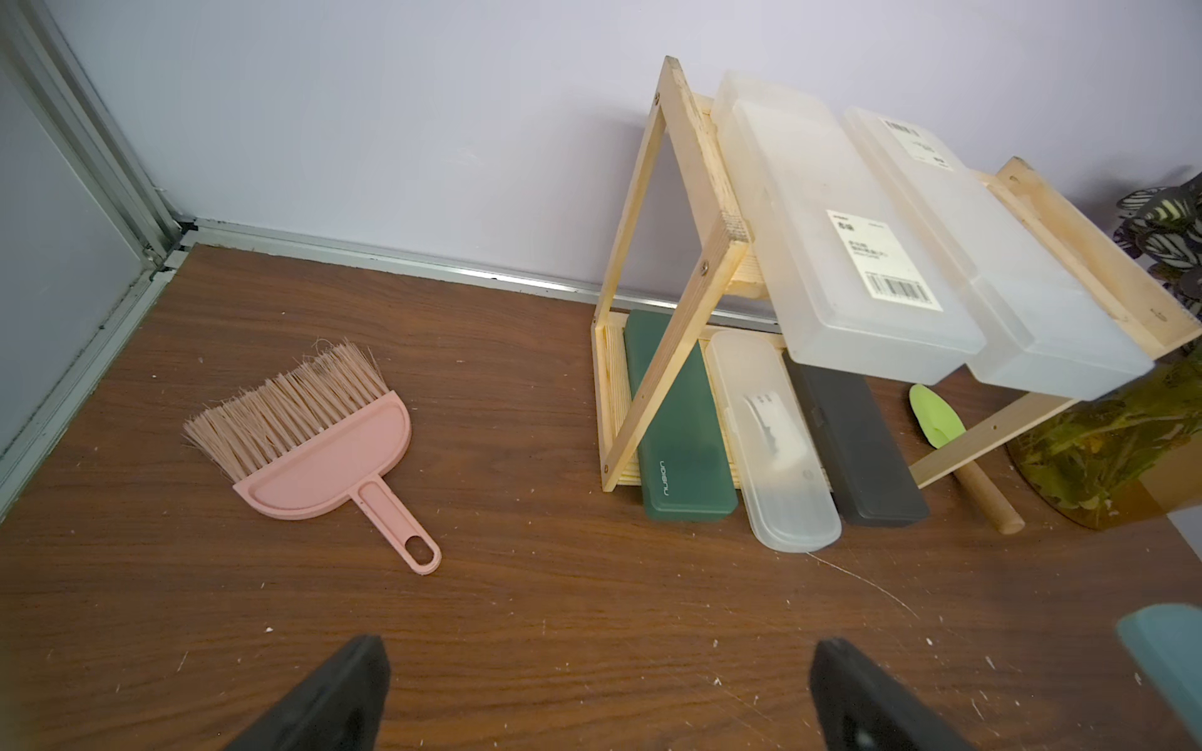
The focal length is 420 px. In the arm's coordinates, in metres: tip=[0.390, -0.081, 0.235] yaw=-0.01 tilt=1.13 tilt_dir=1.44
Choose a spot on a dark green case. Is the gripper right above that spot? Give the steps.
Dark green case: pixel (682, 452)
Going straight down, the gripper lands at: (512, 706)
Error right in the picture ≈ 0.112 m
Error up in the picture ≈ 0.157 m
Picture right, in the arm's axes = (cos(yaw), sin(yaw)) = (cos(-0.01), sin(-0.01)) = (1.000, -0.010)
Picture up, in the arm's axes = (-sin(yaw), cos(yaw)) = (0.010, 1.000)
Move = error right × picture right + error up × picture up = 0.112 × (1.000, -0.010) + 0.157 × (0.010, 1.000) = (0.114, 0.156) m
Target = tip + move = (0.390, -0.081) + (0.114, 0.156) = (0.504, 0.075) m
Distance to move = √(0.114² + 0.156²) = 0.193 m
Lined up (within 0.02 m)? 0.193 ≥ 0.02, so no
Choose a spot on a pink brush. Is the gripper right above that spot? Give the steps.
Pink brush: pixel (306, 439)
Going straight down, the gripper lands at: (512, 706)
Error right in the picture ≈ -0.176 m
Error up in the picture ≈ 0.157 m
Picture right, in the arm's axes = (cos(yaw), sin(yaw)) = (cos(-0.01), sin(-0.01)) = (1.000, -0.010)
Picture up, in the arm's axes = (-sin(yaw), cos(yaw)) = (0.010, 1.000)
Move = error right × picture right + error up × picture up = -0.176 × (1.000, -0.010) + 0.157 × (0.010, 1.000) = (-0.174, 0.159) m
Target = tip + move = (0.390, -0.081) + (-0.174, 0.159) = (0.216, 0.078) m
Distance to move = √((-0.174)² + 0.159²) = 0.236 m
Lined up (within 0.02 m)? 0.236 ≥ 0.02, so no
